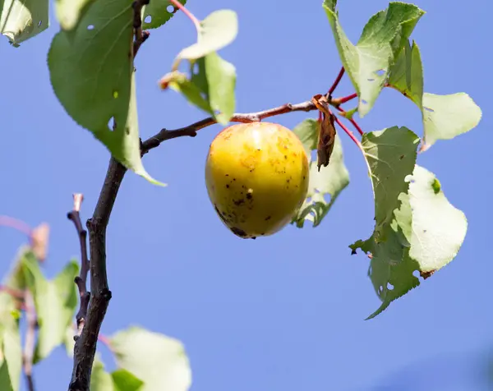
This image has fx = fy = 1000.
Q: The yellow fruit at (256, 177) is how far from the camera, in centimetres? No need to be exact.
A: That's 40 cm.
